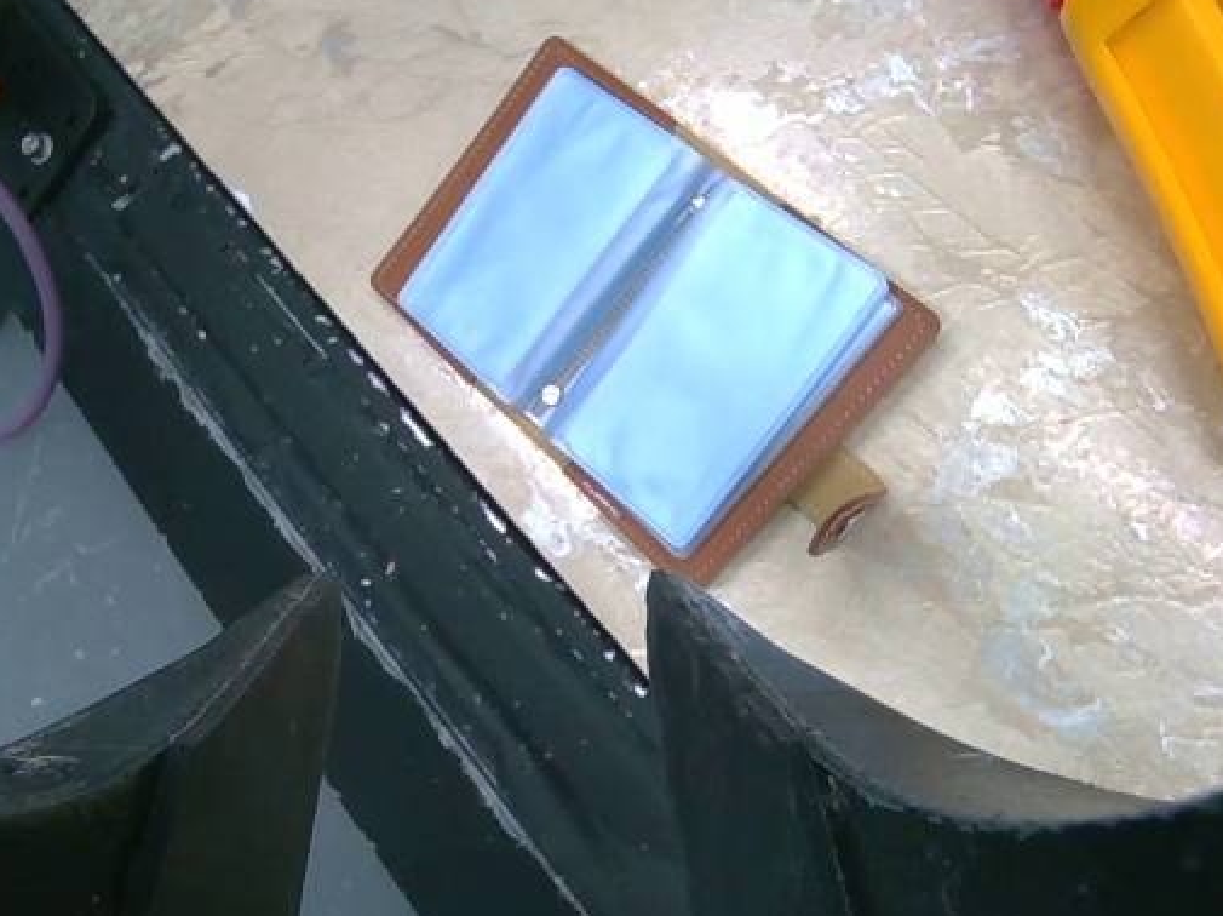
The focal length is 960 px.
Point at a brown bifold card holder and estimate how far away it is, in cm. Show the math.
Pixel: (674, 330)
Edges: (565, 469), (769, 195)
Size in pixels = sqrt((769 - 565)^2 + (469 - 195)^2) = 342 px
Actual size ≈ 10.0 cm
Distance = focal length * actual size / size in pixels = 960 * 10.0 / 342 = 28.1 cm
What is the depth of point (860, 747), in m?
0.08
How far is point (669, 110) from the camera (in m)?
0.29
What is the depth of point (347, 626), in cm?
33.3
